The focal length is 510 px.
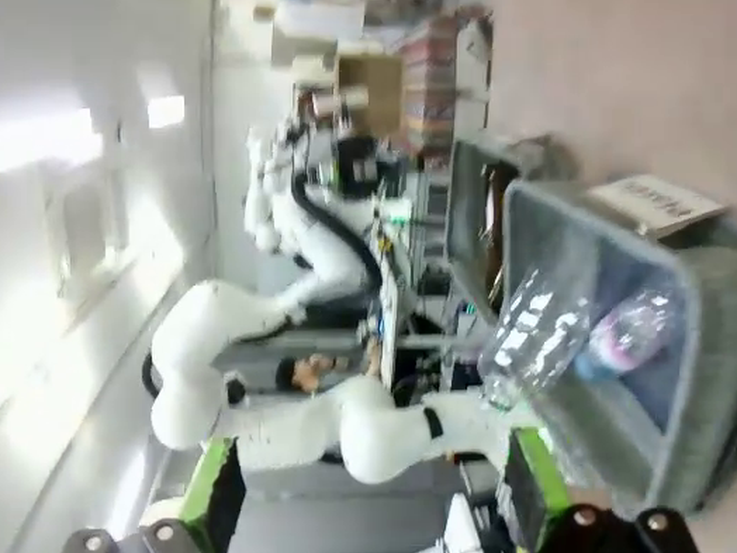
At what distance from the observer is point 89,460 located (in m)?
2.51

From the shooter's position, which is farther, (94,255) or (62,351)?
(94,255)

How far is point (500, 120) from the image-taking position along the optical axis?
808 millimetres

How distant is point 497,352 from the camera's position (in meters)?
0.47

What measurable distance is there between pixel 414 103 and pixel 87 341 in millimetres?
2202

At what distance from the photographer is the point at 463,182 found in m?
0.82

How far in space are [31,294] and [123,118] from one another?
1.58m

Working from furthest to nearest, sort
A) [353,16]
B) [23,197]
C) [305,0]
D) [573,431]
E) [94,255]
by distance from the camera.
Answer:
[353,16]
[305,0]
[94,255]
[23,197]
[573,431]

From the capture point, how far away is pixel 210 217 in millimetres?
5522

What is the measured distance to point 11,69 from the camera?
1.81 m

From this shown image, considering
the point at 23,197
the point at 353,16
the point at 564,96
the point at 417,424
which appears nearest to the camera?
the point at 564,96

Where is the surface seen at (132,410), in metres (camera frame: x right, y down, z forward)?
(-1.663, 0.932, 3.206)

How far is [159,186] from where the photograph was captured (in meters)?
3.88

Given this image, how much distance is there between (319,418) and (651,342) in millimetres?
593

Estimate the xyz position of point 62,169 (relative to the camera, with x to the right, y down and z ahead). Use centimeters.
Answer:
(-166.2, -59.7, 236.0)

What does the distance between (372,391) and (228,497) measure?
0.77 metres

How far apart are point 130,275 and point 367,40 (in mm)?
2890

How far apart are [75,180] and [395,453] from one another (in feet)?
8.33

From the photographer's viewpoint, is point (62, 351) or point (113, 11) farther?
point (113, 11)

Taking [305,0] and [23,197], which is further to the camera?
[305,0]

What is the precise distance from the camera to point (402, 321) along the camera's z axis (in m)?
2.46

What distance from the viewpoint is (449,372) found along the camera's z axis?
242.5 cm

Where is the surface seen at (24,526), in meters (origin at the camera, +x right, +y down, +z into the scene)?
(-1.625, 1.164, 1.770)
